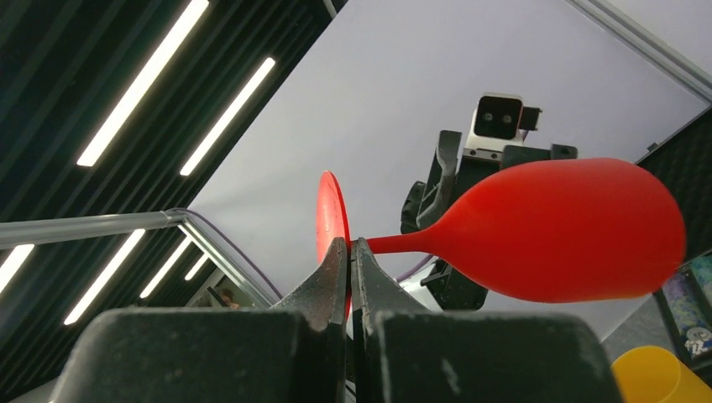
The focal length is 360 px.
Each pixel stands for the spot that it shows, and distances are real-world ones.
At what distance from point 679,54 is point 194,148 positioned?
2.790 meters

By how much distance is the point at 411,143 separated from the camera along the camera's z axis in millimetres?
870

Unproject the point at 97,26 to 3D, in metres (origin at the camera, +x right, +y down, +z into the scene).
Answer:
(-1.136, -0.782, 1.594)

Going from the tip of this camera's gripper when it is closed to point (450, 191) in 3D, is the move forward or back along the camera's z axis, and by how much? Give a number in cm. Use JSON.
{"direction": "forward", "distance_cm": 13.1}

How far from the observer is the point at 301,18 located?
2708 millimetres

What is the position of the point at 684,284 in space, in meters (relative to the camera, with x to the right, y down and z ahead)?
(0.533, 0.131, 0.580)

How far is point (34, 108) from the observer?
64.10 inches

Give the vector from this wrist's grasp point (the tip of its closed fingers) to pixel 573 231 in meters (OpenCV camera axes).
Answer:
(0.097, -0.004, 0.008)

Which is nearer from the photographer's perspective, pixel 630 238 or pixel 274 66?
pixel 630 238

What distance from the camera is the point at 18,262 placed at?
226.0 cm

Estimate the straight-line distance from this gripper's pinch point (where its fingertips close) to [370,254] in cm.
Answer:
3.1

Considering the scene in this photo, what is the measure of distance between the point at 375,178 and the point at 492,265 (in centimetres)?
73.1

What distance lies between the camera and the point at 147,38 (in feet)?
6.005

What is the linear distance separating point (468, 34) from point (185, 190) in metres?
2.855

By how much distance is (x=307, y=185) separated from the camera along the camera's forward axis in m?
0.926

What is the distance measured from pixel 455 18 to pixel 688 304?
704 millimetres

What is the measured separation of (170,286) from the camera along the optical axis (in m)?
4.296

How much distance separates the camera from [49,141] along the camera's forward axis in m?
1.796

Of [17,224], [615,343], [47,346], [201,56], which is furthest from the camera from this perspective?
[47,346]

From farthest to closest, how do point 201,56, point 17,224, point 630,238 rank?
point 201,56 > point 17,224 > point 630,238

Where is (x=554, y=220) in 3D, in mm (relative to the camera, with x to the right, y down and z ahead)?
(89, 8, 160)

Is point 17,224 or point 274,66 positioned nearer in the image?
point 17,224

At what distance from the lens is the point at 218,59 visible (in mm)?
2330

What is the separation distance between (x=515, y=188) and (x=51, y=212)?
2.693 m

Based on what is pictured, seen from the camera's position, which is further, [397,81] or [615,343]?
[397,81]

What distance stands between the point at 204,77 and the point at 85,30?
791 millimetres

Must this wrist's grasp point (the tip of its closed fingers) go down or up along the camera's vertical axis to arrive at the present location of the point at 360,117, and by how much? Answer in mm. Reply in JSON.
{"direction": "up", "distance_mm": 224}
